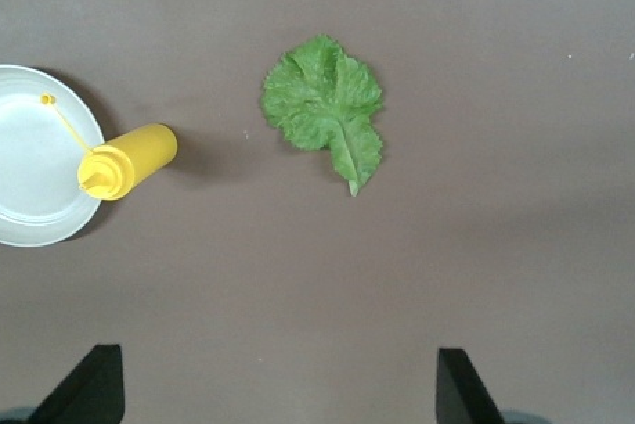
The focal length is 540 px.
Seen from the camera, is the motion right or left when the hand shifts sideways from where the leaf at 321,97 is to where the yellow bottle at 121,162 is?
(a) left
(b) right
(a)

From the camera's view, the space between the leaf at 321,97 and the yellow bottle at 121,162 lies on which side of the yellow bottle at 121,162, right or left?
(a) left
(b) right
(b)

